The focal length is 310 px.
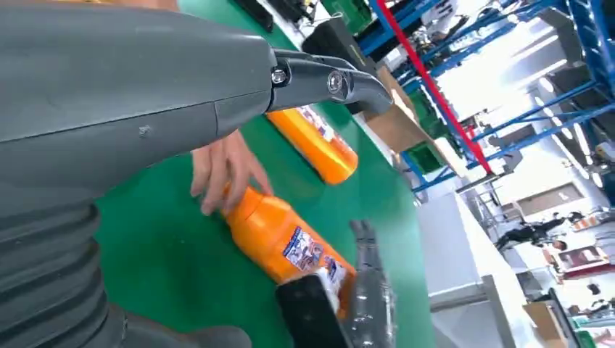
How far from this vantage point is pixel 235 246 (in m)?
0.372

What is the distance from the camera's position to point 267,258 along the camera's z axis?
1.139ft

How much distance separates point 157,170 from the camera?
1.110 ft

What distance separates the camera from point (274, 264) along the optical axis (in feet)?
1.149

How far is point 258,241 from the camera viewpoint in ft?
1.124

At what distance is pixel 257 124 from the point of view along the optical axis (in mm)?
525

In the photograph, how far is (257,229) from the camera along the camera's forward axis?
0.341m
